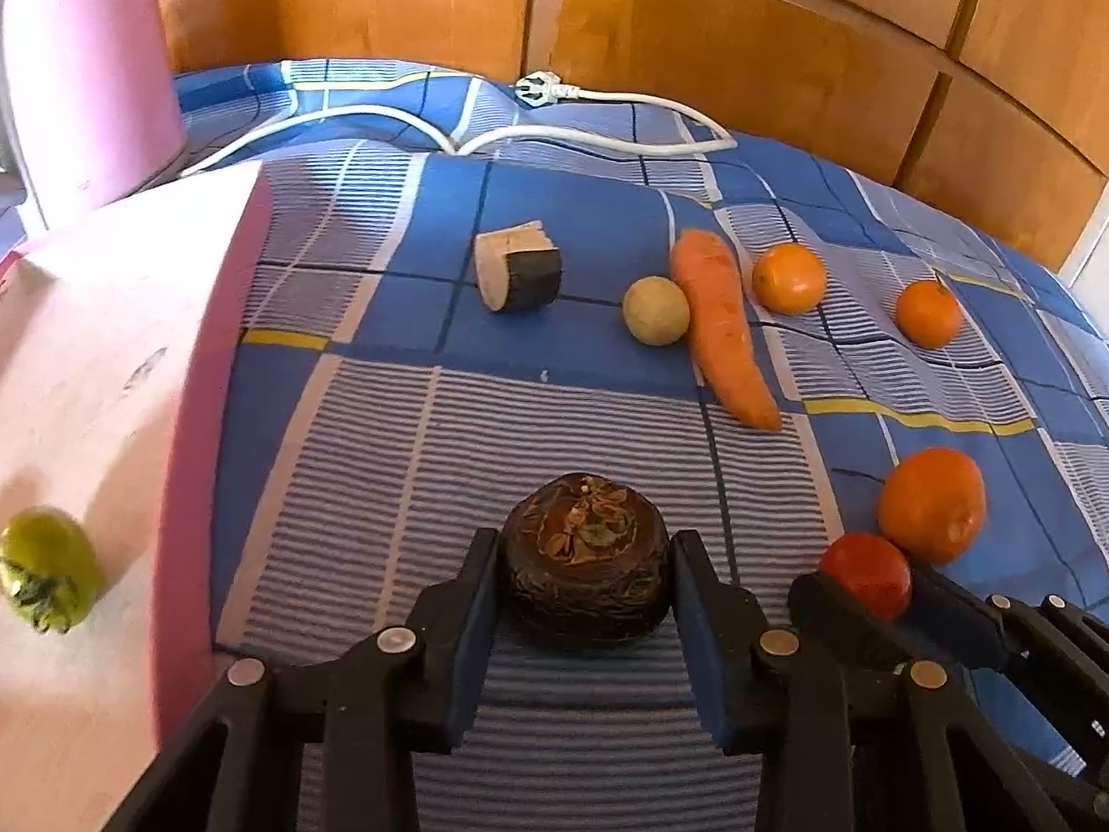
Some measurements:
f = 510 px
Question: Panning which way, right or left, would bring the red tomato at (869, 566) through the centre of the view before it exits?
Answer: right

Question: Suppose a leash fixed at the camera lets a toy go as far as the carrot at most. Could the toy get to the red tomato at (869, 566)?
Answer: yes

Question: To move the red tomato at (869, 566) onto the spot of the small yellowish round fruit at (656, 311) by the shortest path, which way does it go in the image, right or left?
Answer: left

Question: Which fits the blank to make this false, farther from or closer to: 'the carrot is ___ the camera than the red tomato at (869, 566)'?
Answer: closer to

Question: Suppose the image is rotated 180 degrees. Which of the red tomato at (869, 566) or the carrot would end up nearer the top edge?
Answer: the red tomato

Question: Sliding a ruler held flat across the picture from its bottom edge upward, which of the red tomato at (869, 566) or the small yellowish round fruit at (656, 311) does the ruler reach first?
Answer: the red tomato

